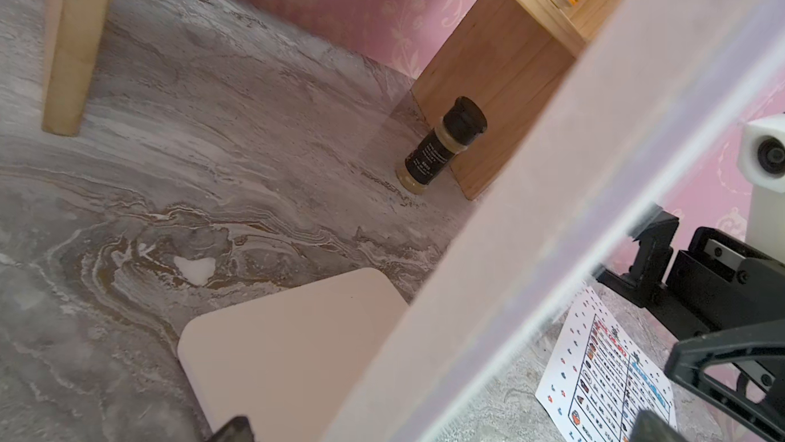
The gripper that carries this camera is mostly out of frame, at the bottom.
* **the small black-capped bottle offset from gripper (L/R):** 1.7 centimeters right
